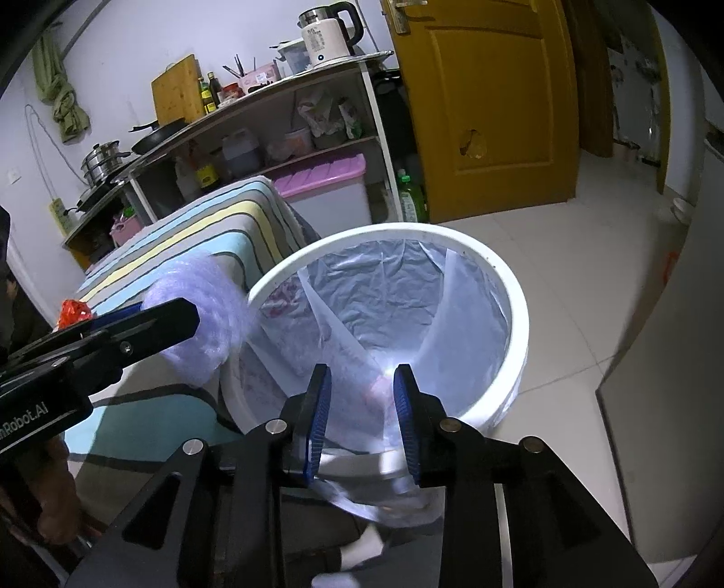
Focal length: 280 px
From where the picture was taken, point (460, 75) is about 68.4 cm away.
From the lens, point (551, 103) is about 71.1 cm away.
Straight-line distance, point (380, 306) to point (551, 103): 119.2 cm.
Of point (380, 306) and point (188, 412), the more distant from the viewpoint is point (380, 306).
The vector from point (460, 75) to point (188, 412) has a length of 112.1 cm.
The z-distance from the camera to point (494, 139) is 85.3 cm.
